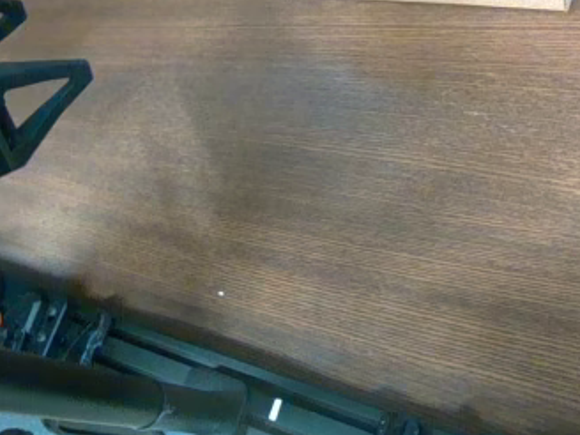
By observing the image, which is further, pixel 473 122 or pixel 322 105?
pixel 322 105

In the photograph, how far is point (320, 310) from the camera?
0.35m

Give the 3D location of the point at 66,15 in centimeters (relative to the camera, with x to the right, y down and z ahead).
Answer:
(-23.8, -21.6, 63.5)

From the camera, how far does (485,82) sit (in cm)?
36.3

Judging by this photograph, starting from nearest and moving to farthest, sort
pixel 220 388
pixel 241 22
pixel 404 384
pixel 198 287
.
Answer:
pixel 404 384, pixel 220 388, pixel 198 287, pixel 241 22

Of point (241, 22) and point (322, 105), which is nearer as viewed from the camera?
point (322, 105)

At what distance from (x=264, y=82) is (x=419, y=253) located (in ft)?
0.65

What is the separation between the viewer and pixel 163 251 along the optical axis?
0.43m

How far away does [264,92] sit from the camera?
451 mm

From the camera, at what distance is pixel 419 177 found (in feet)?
1.17

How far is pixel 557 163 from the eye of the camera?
32.0 centimetres

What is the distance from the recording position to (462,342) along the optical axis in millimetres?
307

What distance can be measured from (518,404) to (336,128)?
0.22m

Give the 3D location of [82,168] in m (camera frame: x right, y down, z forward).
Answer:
(-0.184, -0.043, 0.521)

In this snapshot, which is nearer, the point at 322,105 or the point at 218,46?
the point at 322,105

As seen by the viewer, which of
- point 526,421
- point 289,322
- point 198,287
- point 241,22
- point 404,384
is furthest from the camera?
point 241,22

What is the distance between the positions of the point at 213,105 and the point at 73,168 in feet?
0.49

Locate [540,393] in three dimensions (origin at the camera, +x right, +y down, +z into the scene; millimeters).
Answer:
(126, 89, 278)

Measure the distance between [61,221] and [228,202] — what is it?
17.4 cm

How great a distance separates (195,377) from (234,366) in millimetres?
27

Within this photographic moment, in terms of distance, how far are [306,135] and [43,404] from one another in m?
0.25

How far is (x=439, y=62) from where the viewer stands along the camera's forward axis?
1.266ft

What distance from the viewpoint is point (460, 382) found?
29.8cm
